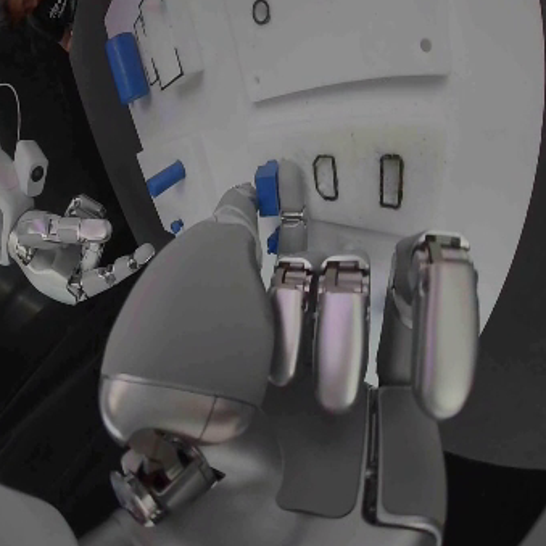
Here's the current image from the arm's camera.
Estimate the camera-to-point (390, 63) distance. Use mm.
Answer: It's about 72 mm away.
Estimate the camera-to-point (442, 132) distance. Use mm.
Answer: It's about 77 mm away.
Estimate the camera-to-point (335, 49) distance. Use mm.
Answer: It's about 80 mm away.
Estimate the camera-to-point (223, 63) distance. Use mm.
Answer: It's about 124 mm away.
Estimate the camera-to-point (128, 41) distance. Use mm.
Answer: It's about 137 mm away.
